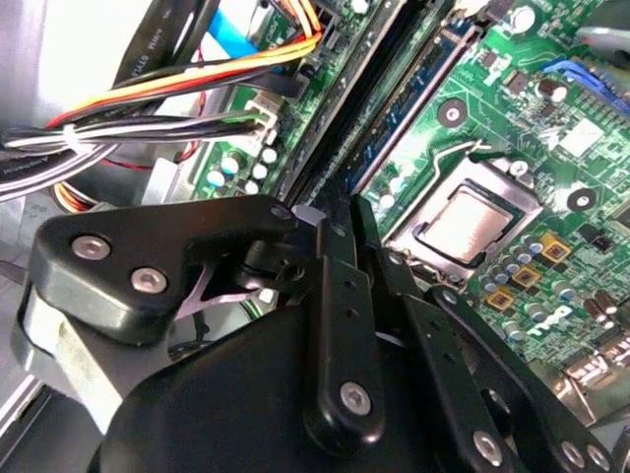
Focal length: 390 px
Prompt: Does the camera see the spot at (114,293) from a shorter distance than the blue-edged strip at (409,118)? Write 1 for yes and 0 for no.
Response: 1

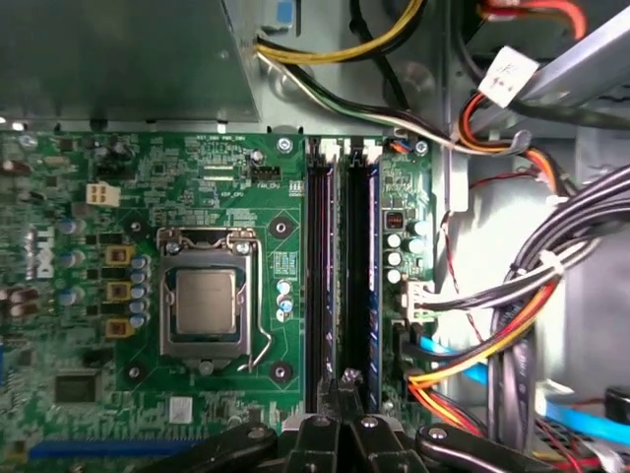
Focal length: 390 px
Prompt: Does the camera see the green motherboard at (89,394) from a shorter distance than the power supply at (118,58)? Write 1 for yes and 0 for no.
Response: 0

